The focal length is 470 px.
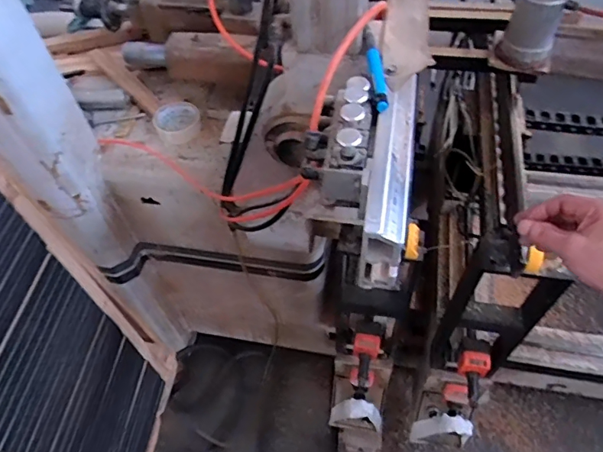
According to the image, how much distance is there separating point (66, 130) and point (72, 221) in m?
0.212

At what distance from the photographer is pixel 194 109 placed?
0.961m

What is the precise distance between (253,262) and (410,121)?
28.35 inches

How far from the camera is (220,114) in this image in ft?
3.192

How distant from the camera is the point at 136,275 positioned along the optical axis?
1.172m

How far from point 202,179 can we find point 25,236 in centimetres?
46.5

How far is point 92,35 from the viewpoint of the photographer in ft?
3.707

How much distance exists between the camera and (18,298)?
446mm

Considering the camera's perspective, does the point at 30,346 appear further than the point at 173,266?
No

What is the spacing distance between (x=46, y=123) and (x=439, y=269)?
90.9cm

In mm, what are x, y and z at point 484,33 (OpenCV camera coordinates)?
(343, -362, 891)

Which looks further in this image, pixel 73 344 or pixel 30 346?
pixel 73 344

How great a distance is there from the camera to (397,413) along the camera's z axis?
148.2cm

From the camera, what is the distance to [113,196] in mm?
986

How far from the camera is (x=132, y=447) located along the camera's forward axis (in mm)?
731

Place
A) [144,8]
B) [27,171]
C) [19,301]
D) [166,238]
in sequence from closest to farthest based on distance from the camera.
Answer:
[19,301], [27,171], [144,8], [166,238]

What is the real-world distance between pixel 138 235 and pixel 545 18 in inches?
36.05

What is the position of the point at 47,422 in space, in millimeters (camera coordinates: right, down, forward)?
(-275, 213, 503)

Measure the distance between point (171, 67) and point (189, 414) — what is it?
106.8 cm

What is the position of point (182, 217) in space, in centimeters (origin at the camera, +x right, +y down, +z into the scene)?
(-25.5, -1.9, 99.7)

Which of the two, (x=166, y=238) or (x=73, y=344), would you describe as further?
(x=166, y=238)

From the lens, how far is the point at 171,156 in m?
0.899

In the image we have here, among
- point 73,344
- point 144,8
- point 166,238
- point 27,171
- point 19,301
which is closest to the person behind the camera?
point 19,301
